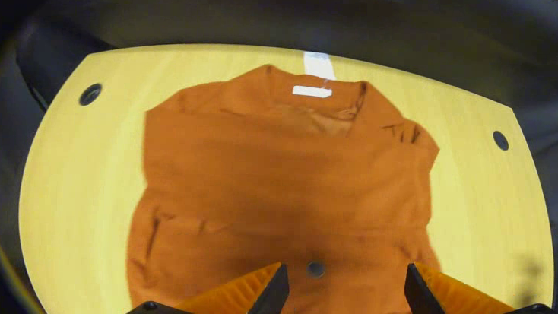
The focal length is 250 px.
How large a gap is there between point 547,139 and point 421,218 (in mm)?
512

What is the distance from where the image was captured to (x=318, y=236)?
26.3 centimetres

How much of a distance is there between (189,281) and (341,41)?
43.3 cm

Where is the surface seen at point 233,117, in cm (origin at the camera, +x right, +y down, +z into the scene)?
(-6.5, -6.1, 32.8)

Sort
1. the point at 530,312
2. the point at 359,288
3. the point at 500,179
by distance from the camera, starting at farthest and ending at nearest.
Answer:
the point at 500,179 > the point at 359,288 > the point at 530,312

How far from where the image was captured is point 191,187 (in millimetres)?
282

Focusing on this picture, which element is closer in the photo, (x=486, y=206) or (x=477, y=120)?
(x=486, y=206)

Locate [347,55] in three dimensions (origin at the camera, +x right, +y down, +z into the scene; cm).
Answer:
(10.6, -20.4, 38.1)

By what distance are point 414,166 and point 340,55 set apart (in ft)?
0.82

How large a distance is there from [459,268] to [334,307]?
0.644ft

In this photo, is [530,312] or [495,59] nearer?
[530,312]

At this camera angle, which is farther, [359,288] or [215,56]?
[215,56]

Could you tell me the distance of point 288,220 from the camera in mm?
271

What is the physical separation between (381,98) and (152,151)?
1.143ft

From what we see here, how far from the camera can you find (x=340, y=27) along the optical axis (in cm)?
31.2

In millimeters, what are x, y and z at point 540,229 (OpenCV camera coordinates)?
(527, 169, 256)

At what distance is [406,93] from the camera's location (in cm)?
36.3

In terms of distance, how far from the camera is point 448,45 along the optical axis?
27.7 cm

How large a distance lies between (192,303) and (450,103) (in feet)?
1.61

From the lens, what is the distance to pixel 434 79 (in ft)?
1.26

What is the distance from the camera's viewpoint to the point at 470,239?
26.0 cm

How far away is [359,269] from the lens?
0.24 meters

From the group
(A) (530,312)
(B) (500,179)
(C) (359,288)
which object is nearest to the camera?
(A) (530,312)
